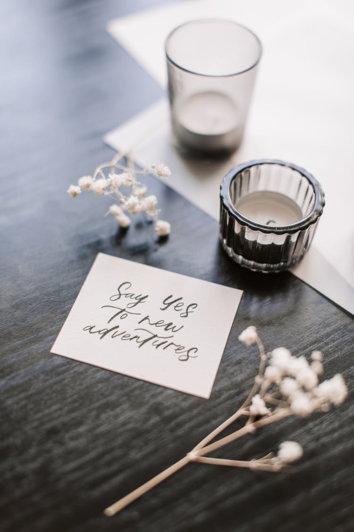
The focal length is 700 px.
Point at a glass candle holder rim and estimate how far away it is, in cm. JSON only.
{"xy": [270, 228], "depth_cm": 38.0}
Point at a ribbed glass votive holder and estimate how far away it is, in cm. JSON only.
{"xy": [268, 214], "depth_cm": 41.3}
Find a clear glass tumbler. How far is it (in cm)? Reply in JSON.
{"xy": [210, 84], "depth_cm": 43.2}
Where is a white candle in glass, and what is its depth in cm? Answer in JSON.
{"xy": [269, 208], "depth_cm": 41.6}
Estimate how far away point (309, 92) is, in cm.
49.2
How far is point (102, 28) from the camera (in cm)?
53.4
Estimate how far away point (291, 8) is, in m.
0.535
